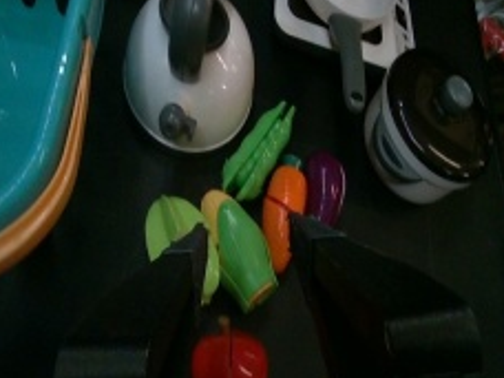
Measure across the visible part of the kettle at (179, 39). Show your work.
True size ≈ 10.0 cm
Endpoints: (129, 39), (248, 39)
Apparent size = 248 - 129 = 119 px
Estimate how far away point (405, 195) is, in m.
0.337
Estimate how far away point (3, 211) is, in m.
0.143
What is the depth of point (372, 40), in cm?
37.9
